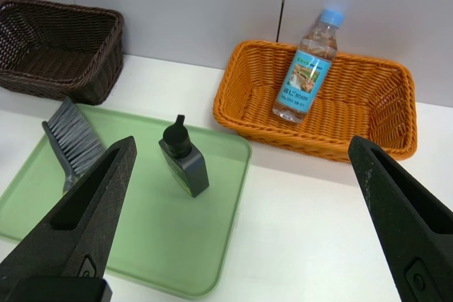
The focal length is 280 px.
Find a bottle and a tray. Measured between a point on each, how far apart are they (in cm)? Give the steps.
Bottle: pixel (317, 48), depth ~ 42.2 cm
Tray: pixel (173, 231), depth ~ 42.4 cm
Offset in the image plane ~ 35.3 cm
Depth offset = 42.4 - 42.2 = 0.2 cm
Distance = sqrt(offset in the image plane**2 + depth offset**2) = sqrt(35.3**2 + 0.2**2) = 35.3 cm
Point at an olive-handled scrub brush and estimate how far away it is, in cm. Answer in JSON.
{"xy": [76, 143], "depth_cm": 46.4}
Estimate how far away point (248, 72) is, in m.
0.529
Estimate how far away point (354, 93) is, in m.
0.510
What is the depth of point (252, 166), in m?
0.475
